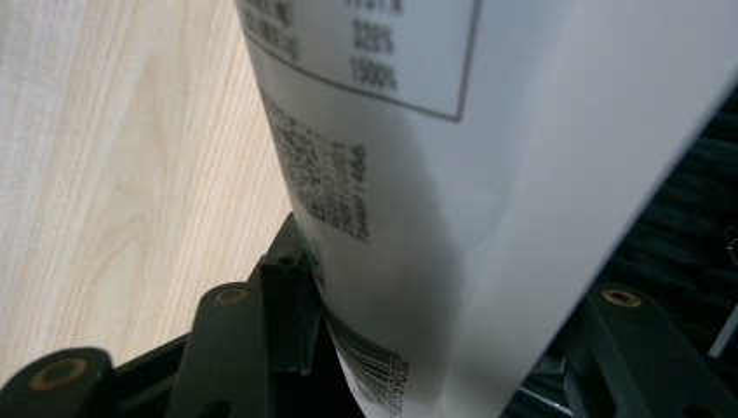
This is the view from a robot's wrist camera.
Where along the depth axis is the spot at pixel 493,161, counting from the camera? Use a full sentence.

In this image, the depth of the spot at pixel 493,161 is roughly 4.7 centimetres.

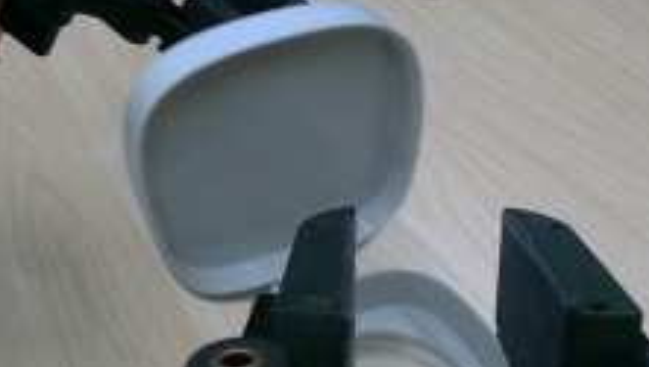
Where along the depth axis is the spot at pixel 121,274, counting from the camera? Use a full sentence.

In this image, the depth of the spot at pixel 121,274 is roughly 31.6 centimetres.

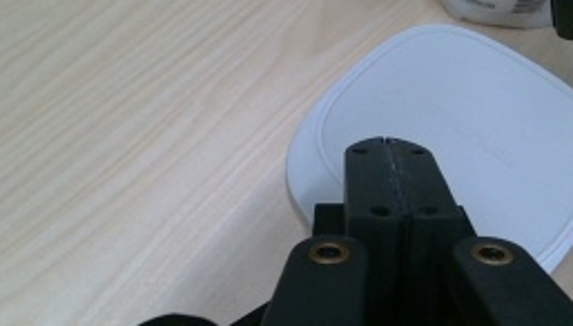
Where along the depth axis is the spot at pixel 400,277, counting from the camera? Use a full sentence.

In this image, the depth of the spot at pixel 400,277 is roughly 8.4 centimetres.

